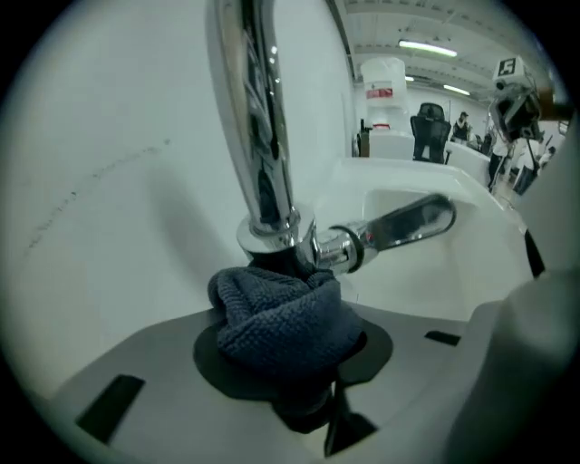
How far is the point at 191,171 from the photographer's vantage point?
0.074 meters

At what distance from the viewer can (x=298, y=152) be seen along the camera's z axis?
0.196 metres

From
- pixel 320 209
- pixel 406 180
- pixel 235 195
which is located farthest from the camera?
pixel 406 180

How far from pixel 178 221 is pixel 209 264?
0.042 meters

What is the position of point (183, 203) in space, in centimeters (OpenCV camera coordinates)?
(-6.9, -1.8, 7.4)

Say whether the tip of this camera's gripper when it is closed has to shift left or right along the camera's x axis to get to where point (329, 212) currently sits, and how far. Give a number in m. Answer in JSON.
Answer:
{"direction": "right", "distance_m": 0.065}

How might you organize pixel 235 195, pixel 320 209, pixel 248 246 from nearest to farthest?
1. pixel 248 246
2. pixel 235 195
3. pixel 320 209

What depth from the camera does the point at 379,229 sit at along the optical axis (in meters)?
0.100

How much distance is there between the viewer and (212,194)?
0.092 meters

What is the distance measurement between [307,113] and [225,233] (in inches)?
10.39

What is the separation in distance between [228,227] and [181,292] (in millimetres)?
62

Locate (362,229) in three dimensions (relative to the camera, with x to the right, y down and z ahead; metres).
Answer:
(0.059, -0.001, 0.103)

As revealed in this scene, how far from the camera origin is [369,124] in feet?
2.197

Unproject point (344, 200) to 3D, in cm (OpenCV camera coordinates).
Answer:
(11.9, -6.6, 28.3)

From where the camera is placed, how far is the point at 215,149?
0.282ft

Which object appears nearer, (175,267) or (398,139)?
(175,267)

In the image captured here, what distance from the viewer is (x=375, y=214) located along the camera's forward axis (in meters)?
0.329

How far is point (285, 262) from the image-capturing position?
0.225 feet

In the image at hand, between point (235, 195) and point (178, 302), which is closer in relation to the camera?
point (178, 302)

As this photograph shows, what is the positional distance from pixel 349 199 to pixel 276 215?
267mm

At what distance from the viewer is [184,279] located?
79 mm

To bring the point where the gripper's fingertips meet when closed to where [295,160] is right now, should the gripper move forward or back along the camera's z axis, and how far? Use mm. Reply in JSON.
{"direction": "forward", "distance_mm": 81}

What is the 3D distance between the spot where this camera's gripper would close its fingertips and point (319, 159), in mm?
296

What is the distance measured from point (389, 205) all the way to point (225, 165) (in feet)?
1.231

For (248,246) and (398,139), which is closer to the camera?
(248,246)

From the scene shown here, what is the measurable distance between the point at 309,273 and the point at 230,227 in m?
0.075

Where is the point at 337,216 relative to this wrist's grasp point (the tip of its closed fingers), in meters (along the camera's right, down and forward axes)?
(0.078, -0.081, 0.131)
